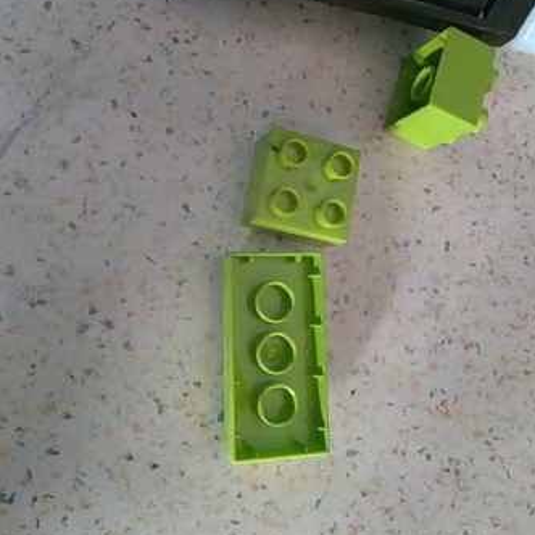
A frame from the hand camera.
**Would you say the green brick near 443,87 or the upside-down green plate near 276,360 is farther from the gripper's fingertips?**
green brick

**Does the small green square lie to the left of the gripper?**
no

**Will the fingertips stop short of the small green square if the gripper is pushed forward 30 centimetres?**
no

